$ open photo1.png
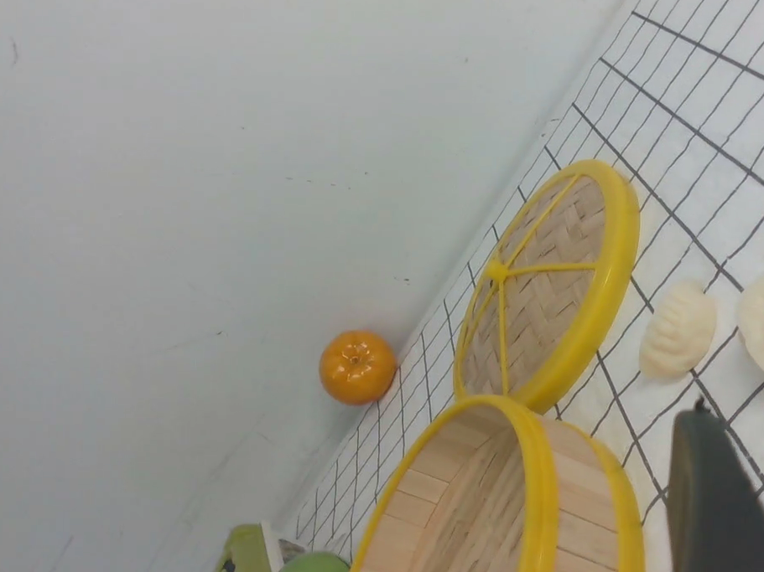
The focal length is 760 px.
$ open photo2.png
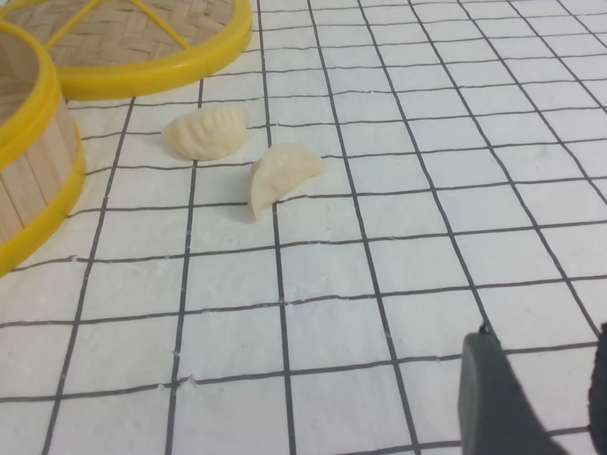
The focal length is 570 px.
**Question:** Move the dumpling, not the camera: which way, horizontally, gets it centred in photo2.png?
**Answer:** Right

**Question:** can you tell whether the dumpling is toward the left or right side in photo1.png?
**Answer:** Right

